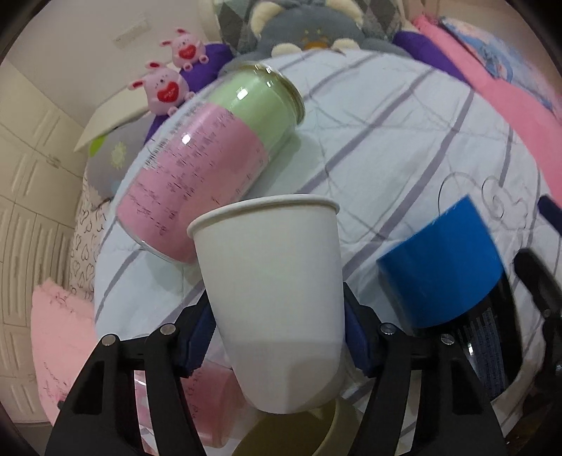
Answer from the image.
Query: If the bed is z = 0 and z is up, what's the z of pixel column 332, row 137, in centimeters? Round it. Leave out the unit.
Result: 0
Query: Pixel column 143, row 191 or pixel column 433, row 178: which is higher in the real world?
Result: pixel column 143, row 191
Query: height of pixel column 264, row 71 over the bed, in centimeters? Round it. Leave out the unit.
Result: 6
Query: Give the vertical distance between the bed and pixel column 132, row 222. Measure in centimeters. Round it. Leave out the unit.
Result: 6
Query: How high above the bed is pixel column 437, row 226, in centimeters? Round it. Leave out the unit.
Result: 6
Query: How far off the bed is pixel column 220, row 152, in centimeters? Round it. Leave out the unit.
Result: 5
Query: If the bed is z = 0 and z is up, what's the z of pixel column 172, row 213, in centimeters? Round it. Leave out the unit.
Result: 5
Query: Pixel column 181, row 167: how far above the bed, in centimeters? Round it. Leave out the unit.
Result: 6
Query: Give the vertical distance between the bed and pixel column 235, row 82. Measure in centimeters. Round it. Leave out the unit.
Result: 6
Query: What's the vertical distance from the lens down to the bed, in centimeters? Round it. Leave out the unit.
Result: 13
